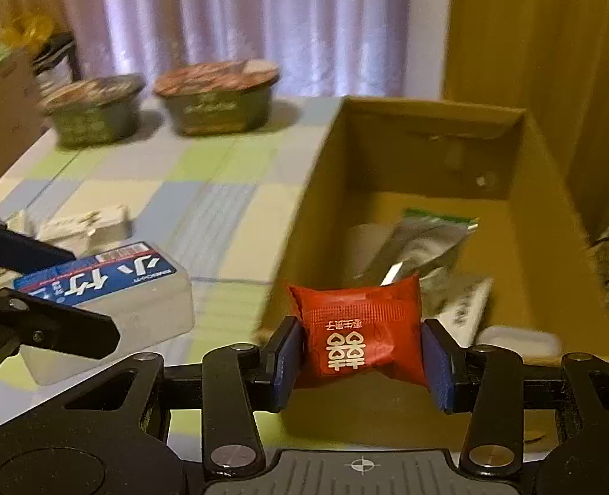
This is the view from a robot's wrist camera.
> Can you see whether the spot at pixel (485,80) or the small red candy packet @ (358,333) is farther from the camera?
A) the small red candy packet @ (358,333) B) the spot at pixel (485,80)
B) the spot at pixel (485,80)
> Of the spot at pixel (70,347) and the white packet @ (460,304), which has the smaller depth?
A) the spot at pixel (70,347) B) the white packet @ (460,304)
A) the spot at pixel (70,347)
> Checking: how far is the small red candy packet @ (358,333) from the white packet @ (460,304)?
A) 117 millimetres B) 25 millimetres C) 54 millimetres D) 254 millimetres
D) 254 millimetres
> How much more depth does the spot at pixel (283,14) have than the spot at pixel (549,25)?
A) 856 millimetres B) 233 millimetres C) 446 millimetres
A) 856 millimetres
> Say the depth of the spot at pixel (25,56).
A) 2626 millimetres B) 1800 millimetres C) 845 millimetres D) 1233 millimetres
D) 1233 millimetres
> Range to the spot at pixel (373,83)?
A) 1043 millimetres B) 1578 millimetres
B) 1578 millimetres
> If I'm looking through this camera, how far away is the spot at pixel (138,17)?
A) 2845 millimetres B) 1441 millimetres
B) 1441 millimetres
